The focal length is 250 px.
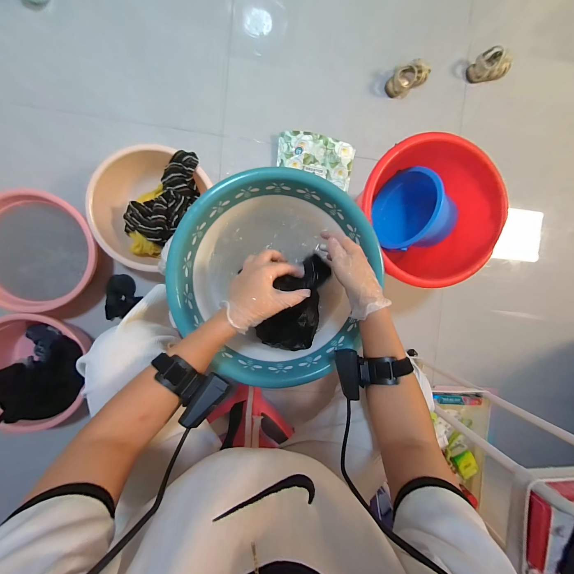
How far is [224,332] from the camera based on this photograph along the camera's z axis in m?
0.34

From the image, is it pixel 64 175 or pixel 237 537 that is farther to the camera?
pixel 64 175

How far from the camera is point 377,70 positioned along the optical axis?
2.642ft

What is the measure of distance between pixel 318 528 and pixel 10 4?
1577mm

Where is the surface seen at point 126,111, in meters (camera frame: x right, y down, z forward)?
(-0.818, -0.895, 1.275)

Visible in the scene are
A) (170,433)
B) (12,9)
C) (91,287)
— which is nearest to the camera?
(170,433)

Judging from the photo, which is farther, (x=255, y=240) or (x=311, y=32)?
(x=311, y=32)

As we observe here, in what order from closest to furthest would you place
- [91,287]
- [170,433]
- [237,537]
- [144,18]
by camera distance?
[237,537] < [170,433] < [91,287] < [144,18]

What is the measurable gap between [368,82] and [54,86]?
3.891 feet

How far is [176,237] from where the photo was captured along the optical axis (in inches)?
16.14

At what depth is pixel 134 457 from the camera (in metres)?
0.28

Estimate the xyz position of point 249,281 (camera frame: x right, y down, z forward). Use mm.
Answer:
(-56, -9, 371)

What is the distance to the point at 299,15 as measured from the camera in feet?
2.48

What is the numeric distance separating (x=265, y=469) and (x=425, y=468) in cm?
18.9

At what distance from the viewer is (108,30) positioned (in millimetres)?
1225

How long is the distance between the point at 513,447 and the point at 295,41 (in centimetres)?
120.8

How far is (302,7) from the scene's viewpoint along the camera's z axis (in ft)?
2.50

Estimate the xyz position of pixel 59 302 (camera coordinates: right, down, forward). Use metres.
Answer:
(-0.604, 0.041, 0.666)

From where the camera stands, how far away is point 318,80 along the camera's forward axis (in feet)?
2.65

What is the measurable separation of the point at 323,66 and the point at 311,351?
34.67 inches

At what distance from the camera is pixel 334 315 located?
1.772 ft

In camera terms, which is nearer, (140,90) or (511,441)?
(511,441)

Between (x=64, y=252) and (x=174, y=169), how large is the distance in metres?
0.36
